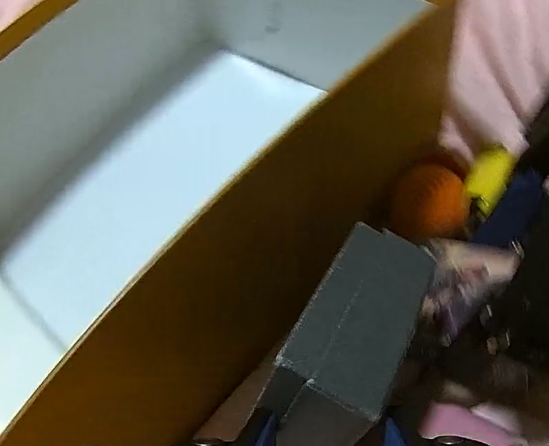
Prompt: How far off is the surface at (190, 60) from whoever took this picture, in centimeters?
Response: Depth: 38.7 cm.

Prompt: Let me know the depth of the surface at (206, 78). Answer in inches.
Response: Approximately 14.6 in.

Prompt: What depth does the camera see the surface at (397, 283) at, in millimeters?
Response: Looks like 159 mm.

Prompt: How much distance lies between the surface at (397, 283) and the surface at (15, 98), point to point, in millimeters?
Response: That's roughly 265 mm.

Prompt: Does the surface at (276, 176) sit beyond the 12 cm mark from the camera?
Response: Yes

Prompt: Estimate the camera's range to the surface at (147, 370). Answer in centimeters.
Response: It's roughly 17.0 cm from the lens.

